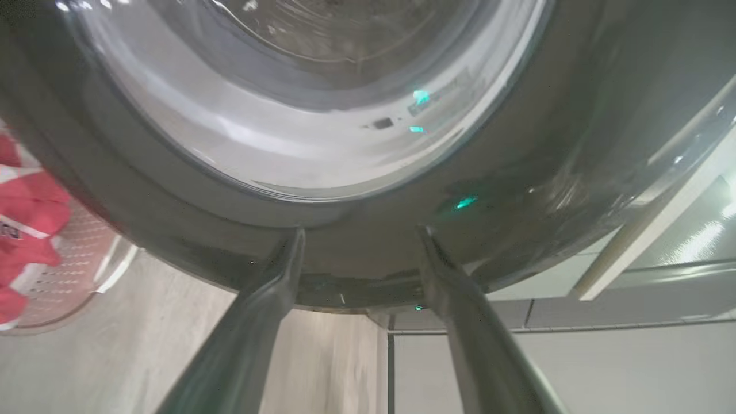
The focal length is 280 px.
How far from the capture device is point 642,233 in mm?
382
